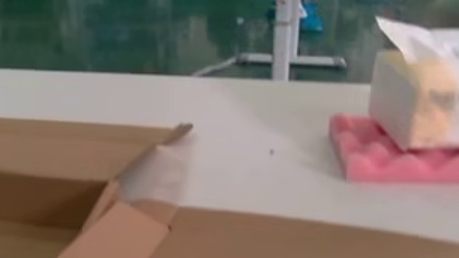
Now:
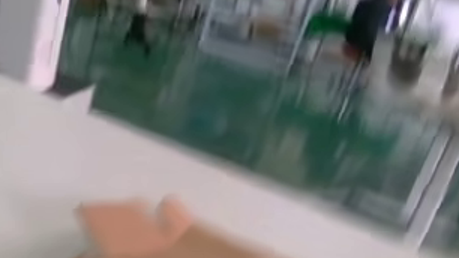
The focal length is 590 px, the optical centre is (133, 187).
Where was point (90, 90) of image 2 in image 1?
out of view
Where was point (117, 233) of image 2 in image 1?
out of view
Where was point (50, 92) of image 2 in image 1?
out of view
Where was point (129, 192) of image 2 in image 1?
out of view
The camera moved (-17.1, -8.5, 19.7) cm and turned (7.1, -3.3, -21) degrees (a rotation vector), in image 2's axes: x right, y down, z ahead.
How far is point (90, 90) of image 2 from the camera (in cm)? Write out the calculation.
Match in image 1: out of view, so can't triangulate
Estimated depth ≈ 257.7 cm
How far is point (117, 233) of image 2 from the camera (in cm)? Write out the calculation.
Match in image 1: out of view, so can't triangulate
Estimated depth ≈ 42.5 cm
